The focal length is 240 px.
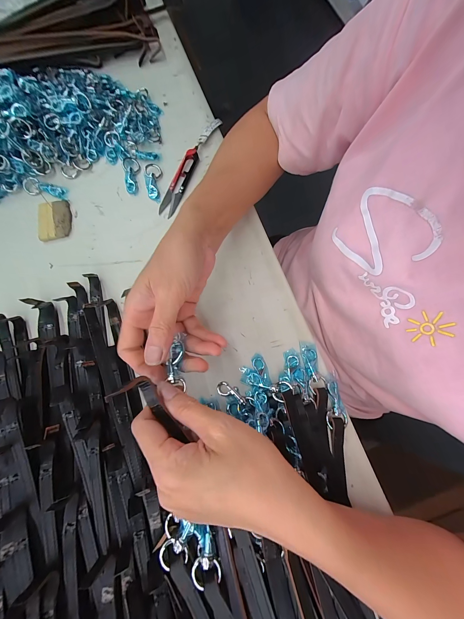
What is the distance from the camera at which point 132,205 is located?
0.326 m

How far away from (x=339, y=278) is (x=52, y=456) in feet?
1.141

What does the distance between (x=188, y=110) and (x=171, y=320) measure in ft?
1.144

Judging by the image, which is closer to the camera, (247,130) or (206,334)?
(206,334)

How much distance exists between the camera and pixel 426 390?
206mm

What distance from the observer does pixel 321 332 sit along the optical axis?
1.112 ft

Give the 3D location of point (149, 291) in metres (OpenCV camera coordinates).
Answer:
(-0.069, -0.015, 0.201)

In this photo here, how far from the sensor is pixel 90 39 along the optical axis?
0.358 metres

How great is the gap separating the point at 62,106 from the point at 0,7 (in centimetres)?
28.4

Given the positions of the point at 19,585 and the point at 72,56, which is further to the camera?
the point at 72,56

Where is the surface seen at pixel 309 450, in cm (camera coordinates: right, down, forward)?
(7.9, 14.5, 24.4)

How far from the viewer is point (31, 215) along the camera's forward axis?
1.052 ft

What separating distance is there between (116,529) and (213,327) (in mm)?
215

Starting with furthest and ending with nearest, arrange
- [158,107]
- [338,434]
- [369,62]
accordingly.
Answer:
[158,107]
[338,434]
[369,62]

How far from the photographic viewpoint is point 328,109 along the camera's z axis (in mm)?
225

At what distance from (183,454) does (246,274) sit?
20.9cm

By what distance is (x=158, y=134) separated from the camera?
0.347m

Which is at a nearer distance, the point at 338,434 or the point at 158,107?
the point at 338,434

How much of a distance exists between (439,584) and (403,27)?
0.408 meters

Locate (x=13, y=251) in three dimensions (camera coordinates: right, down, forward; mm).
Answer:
(-281, -74, 306)

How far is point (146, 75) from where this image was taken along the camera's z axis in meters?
0.376

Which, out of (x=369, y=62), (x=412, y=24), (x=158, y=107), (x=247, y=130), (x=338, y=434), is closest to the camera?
(x=412, y=24)

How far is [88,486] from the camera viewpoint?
231 mm
